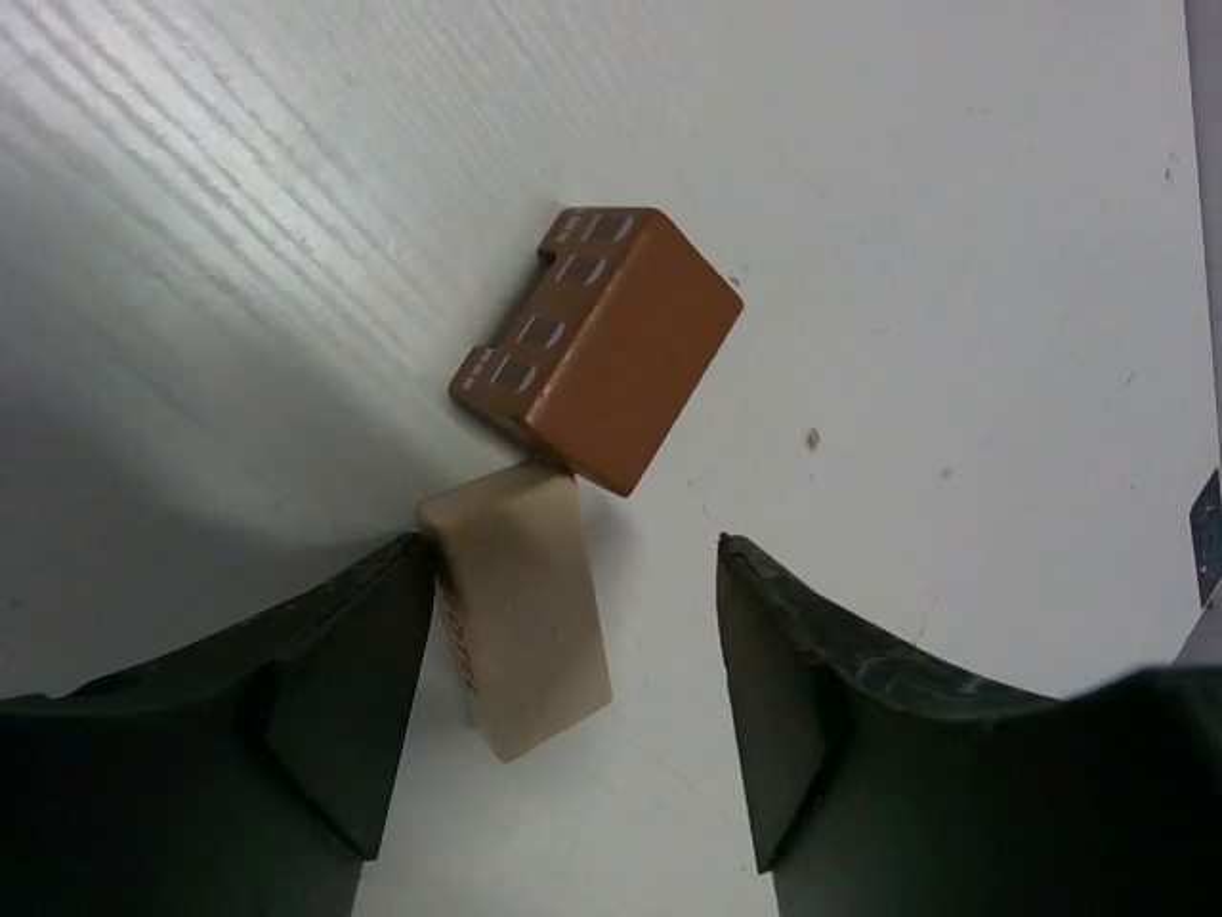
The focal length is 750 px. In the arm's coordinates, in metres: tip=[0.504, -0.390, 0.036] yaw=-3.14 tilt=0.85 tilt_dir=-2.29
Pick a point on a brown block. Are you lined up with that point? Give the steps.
Brown block: at (602, 346)
Spot straight below the gripper: (561, 545)
Gap right in the picture: about -0.001 m
Gap up in the picture: about 0.042 m
Picture right, in the arm's axes = (cos(yaw), sin(yaw)) = (cos(-3.14), sin(-3.14)) = (-1.000, -0.002)
Picture up, in the arm's axes = (-sin(yaw), cos(yaw)) = (0.002, -1.000)
Move = gap right * picture right + gap up * picture up = -0.001 * (-1.000, -0.002) + 0.042 * (0.002, -1.000) = (0.001, -0.042) m
Target = tip + move = (0.504, -0.390) + (0.001, -0.042) = (0.505, -0.432) m
Length of the move = sqrt(0.001^2 + (-0.042)^2) = 0.042 m
Lined up (within 0.02 m)? 0.042 >= 0.02, so no
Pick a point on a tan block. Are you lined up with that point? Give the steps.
Tan block: at (520, 612)
Spot straight below the gripper: (561, 545)
Gap right in the picture: about -0.010 m
Gap up in the picture: about -0.012 m
Picture right, in the arm's axes = (cos(yaw), sin(yaw)) = (cos(-3.14), sin(-3.14)) = (-1.000, -0.002)
Picture up, in the arm's axes = (-sin(yaw), cos(yaw)) = (0.002, -1.000)
Move = gap right * picture right + gap up * picture up = -0.010 * (-1.000, -0.002) + (-0.012) * (0.002, -1.000) = (0.010, 0.012) m
Target = tip + move = (0.504, -0.390) + (0.010, 0.012) = (0.514, -0.378) m
Length of the move = sqrt(0.010^2 + 0.012^2) = 0.016 m
Lined up (within 0.02 m)? 0.016 < 0.02, so yes
